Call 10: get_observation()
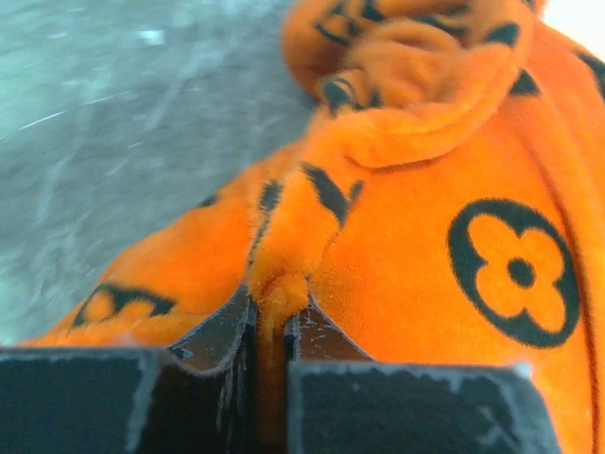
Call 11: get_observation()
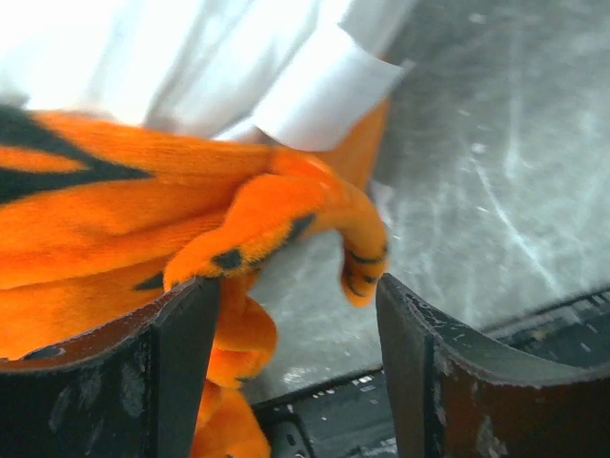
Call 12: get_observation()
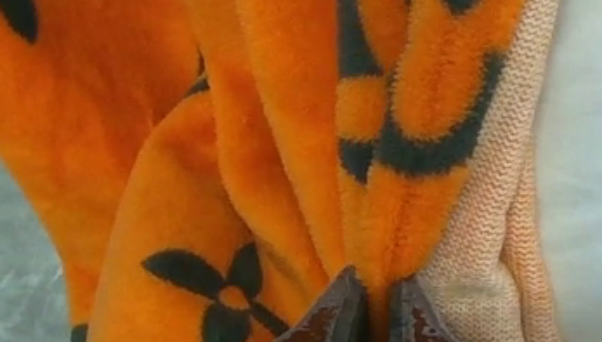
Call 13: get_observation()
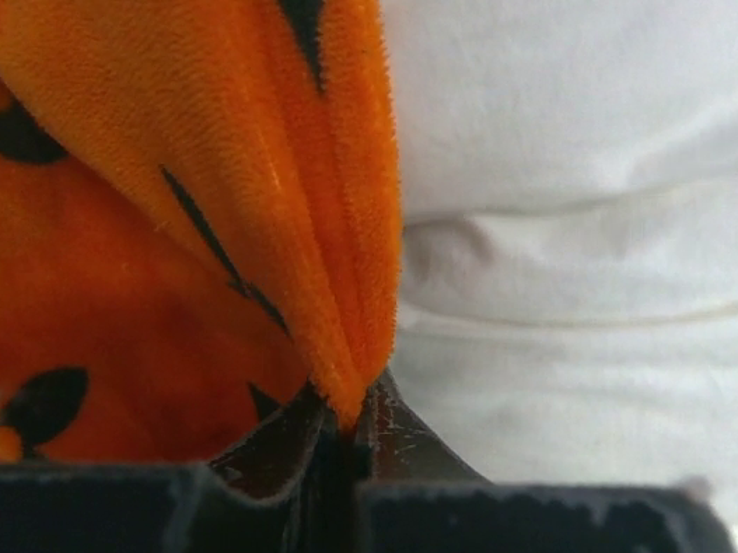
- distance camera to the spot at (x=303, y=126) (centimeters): 10.7
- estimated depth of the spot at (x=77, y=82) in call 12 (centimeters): 26.6
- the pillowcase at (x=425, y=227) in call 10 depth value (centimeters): 15.1
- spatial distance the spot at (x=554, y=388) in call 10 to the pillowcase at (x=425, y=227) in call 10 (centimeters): 7.8
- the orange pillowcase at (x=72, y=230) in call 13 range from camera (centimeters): 14.1
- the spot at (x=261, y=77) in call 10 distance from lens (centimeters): 33.6
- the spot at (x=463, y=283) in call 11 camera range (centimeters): 32.4
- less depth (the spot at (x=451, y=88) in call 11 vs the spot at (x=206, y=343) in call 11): spot at (x=206, y=343) in call 11
